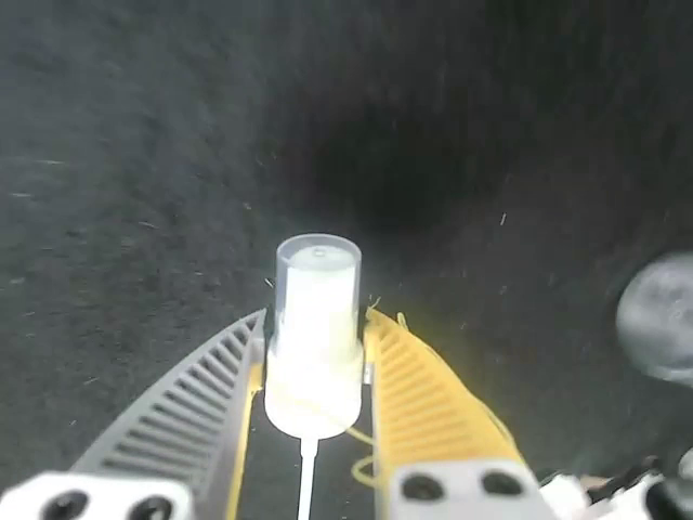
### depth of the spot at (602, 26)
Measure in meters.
0.135 meters

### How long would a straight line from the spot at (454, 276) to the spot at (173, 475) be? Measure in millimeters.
115 millimeters

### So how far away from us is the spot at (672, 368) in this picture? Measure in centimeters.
20.3 centimeters

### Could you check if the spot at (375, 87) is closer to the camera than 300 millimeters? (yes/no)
yes

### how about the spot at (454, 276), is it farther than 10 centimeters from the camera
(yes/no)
yes

